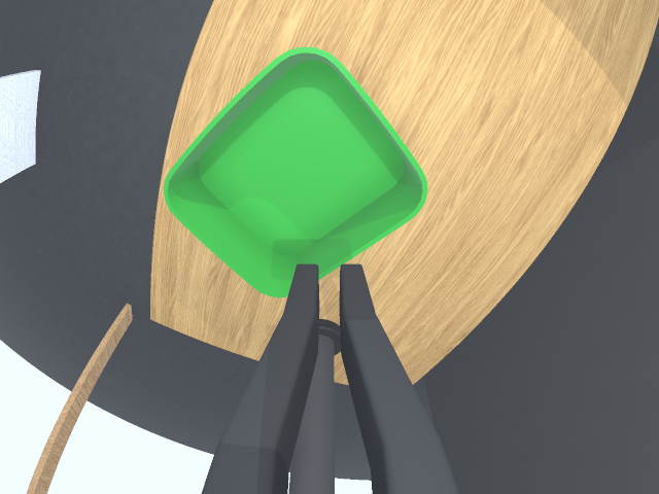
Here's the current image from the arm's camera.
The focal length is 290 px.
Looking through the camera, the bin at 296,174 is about 344 mm away.
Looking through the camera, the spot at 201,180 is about 347 mm away.
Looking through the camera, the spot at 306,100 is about 297 mm away.
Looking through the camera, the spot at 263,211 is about 371 mm away.
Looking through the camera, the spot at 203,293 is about 455 mm away.
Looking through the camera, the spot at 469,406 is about 523 mm away.
